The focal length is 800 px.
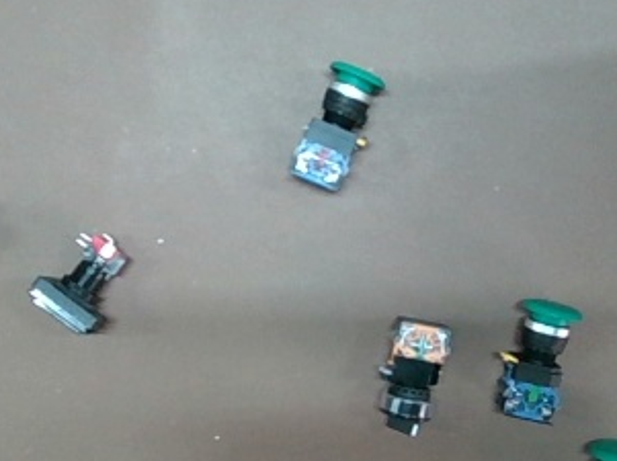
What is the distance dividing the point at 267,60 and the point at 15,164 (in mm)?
189

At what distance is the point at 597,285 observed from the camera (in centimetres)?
54.9

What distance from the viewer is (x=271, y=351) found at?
0.552m

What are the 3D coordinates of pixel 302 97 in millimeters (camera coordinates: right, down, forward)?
(-5, -88, 546)

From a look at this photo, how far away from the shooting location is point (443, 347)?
0.526 m

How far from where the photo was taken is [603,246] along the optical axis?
1.799 ft

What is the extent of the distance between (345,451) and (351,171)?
0.644ft

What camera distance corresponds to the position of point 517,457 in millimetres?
553

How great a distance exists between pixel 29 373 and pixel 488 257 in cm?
33.4

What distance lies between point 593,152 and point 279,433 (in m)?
0.284

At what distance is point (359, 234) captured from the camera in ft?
1.801

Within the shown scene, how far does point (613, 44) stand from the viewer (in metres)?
0.544

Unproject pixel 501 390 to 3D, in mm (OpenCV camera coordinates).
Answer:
(132, 110, 547)

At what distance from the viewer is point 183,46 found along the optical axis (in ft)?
1.790

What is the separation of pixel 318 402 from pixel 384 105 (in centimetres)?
20.8

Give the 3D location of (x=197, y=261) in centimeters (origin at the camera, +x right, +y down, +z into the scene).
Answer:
(-7.7, 2.2, 55.0)

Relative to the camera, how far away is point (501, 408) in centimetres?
54.8

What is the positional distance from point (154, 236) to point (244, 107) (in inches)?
4.24
